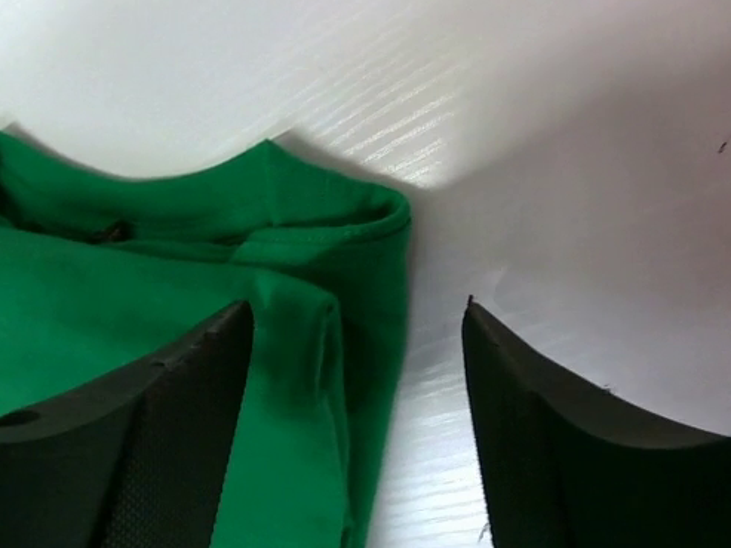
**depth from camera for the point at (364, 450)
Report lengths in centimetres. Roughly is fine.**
19

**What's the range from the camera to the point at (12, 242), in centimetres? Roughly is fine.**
19

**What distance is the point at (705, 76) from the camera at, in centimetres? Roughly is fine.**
13

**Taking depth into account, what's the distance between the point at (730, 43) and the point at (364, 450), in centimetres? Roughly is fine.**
15

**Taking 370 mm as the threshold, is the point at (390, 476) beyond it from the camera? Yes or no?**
no

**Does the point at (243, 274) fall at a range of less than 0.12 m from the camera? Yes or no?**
no

